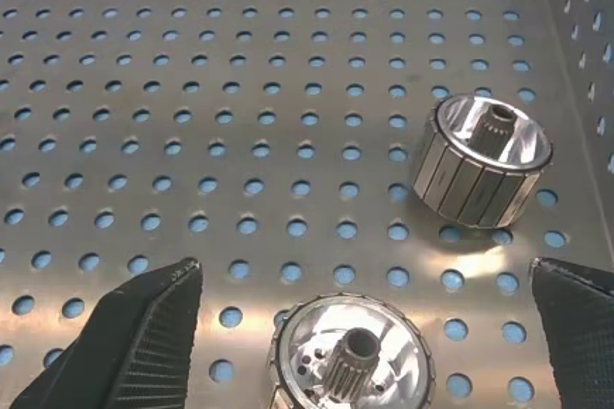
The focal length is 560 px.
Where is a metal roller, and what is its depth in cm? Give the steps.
Position in the image: (484, 154)
Edge pixels: (448, 219), (506, 104)
Span in the image = sqrt((506 - 448)**2 + (219 - 104)**2) = 129 px
True span ~ 4.2 cm
Distance from the camera = focal length * true span / span in the image = 560 * 4.2 / 129 = 18.2 cm
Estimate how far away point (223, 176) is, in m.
0.217
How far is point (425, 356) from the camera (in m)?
0.138
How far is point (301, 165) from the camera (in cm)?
22.0
